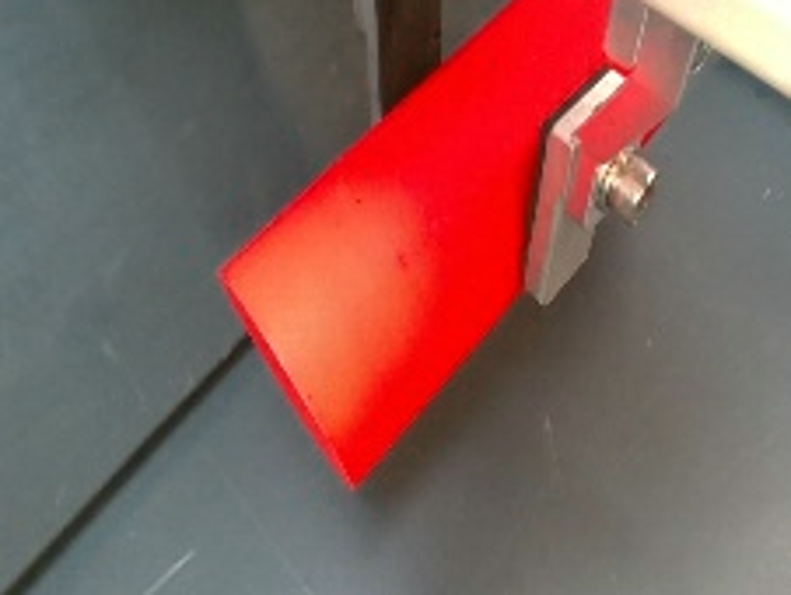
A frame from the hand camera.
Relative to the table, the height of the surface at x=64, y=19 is 72 mm.
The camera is 167 mm above the table.
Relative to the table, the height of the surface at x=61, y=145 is 57 mm.
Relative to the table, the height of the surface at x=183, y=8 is 63 mm.
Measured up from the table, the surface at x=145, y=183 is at 44 mm.
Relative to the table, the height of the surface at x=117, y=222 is 42 mm.
